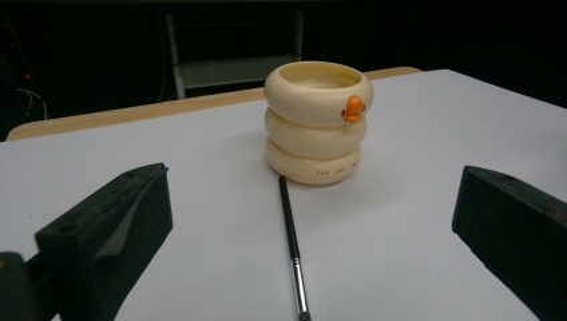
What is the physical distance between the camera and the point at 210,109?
434 mm

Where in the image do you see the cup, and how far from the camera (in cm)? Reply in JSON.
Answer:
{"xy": [317, 121], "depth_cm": 24.5}

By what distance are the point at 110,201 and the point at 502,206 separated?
9.5cm

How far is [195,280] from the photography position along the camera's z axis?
202 mm

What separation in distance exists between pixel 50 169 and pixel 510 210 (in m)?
0.371

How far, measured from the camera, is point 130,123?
38.2 cm

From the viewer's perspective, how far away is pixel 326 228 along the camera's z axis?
24.7cm

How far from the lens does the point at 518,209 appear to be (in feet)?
0.227

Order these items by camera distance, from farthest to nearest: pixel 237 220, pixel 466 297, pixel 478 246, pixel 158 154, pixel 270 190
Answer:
1. pixel 158 154
2. pixel 270 190
3. pixel 237 220
4. pixel 466 297
5. pixel 478 246

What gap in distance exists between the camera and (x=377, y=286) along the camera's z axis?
0.203 meters

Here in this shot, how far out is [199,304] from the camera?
18.8 centimetres

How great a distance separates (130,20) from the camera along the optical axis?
1365 millimetres

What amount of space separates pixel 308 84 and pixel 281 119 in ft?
0.244

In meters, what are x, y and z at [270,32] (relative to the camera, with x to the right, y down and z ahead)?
(-0.077, -0.750, 1.694)

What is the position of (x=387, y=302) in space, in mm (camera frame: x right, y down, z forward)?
(69, 95, 194)

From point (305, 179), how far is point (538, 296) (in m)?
0.219

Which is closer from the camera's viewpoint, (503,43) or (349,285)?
(349,285)

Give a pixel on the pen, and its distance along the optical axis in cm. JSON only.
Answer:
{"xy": [290, 244], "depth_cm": 22.7}

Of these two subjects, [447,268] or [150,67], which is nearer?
[447,268]
